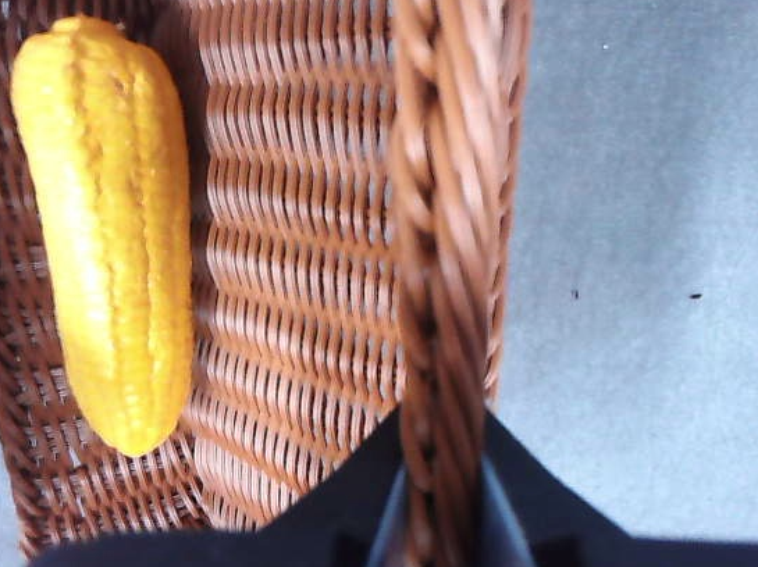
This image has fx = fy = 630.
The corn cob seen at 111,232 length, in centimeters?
~13.8cm.

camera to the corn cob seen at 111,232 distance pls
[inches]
~7.5in.

